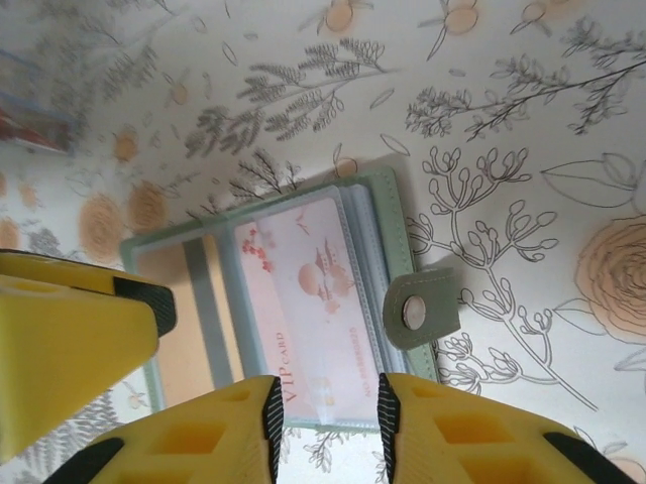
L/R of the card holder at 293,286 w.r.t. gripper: left
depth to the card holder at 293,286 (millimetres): 172
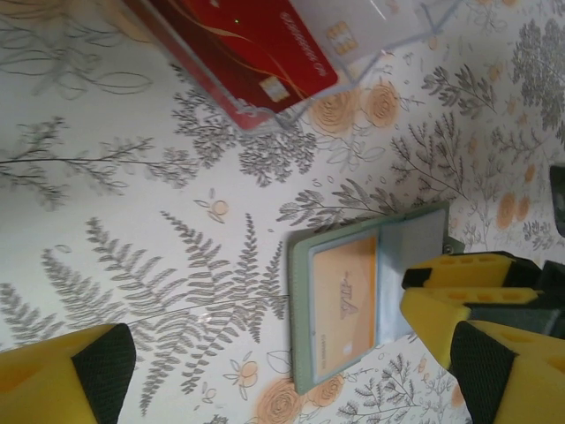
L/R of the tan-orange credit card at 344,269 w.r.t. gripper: right
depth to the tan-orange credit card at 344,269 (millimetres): 219
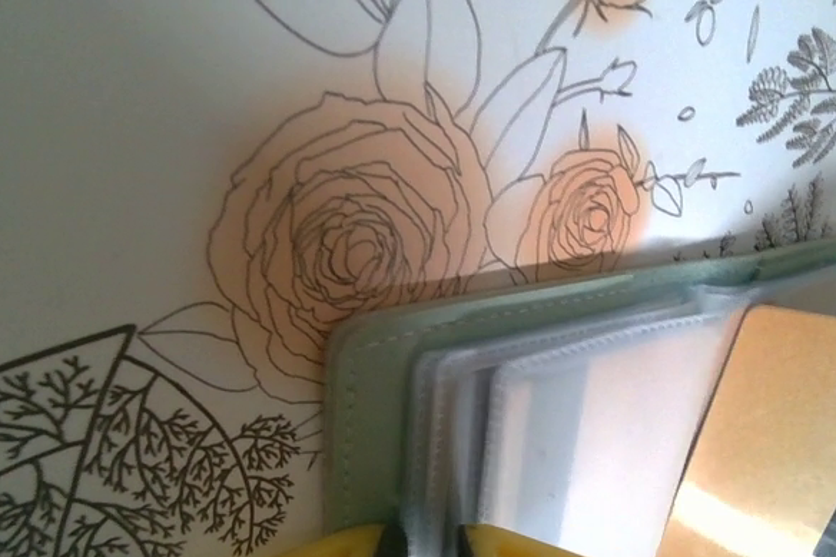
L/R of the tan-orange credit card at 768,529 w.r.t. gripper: right
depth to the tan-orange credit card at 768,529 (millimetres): 128
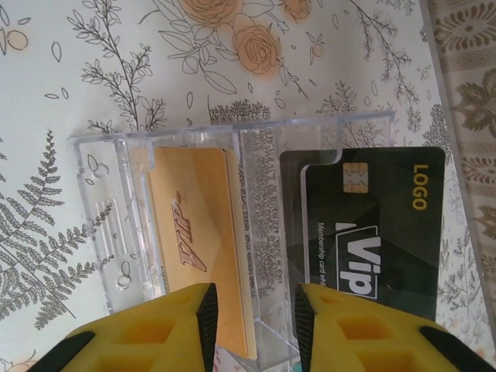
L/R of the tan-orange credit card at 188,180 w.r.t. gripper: left
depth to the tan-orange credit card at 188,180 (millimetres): 114
